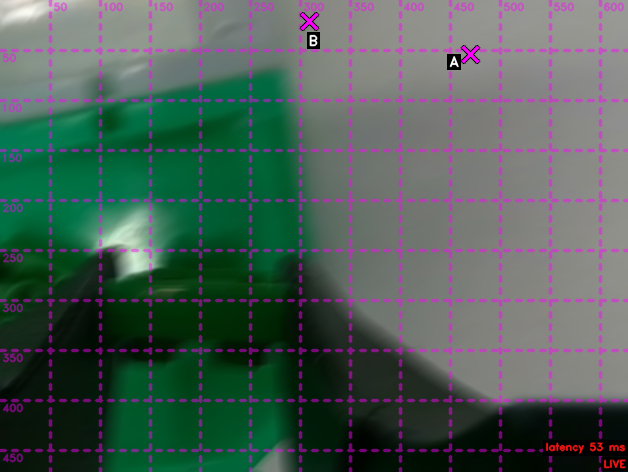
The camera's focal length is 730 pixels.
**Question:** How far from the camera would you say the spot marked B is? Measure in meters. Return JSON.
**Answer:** {"value_m": 0.275}

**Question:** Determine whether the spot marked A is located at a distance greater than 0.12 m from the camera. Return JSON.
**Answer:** {"value": true}

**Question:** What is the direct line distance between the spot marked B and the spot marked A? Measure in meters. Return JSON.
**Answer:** {"value_m": 0.065}

